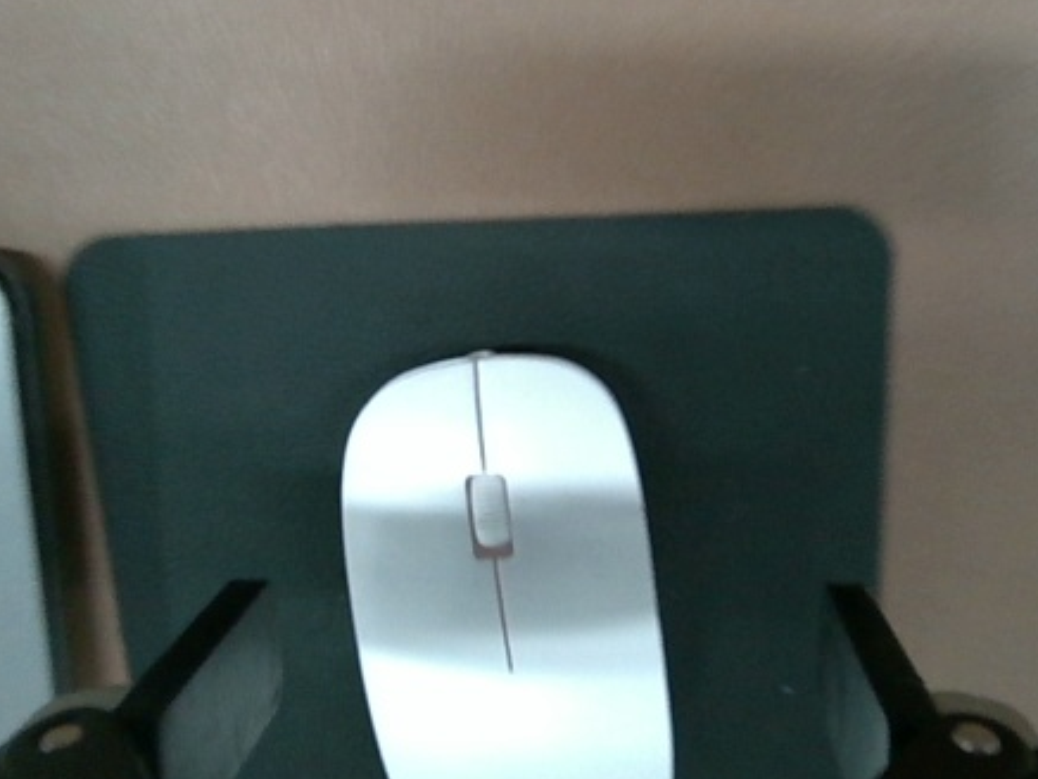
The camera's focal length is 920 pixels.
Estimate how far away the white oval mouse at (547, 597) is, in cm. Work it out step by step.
True size ≈ 5.7 cm
Edges: (354, 623), (653, 584)
Apparent size = √((653 − 354)² + (623 − 584)²) = 302 px
Depth = focal length × true size ÷ apparent size = 920 × 5.7 ÷ 302 = 17.4 cm
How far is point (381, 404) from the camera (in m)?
0.175
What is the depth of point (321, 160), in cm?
17.2
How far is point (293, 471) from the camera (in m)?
0.185
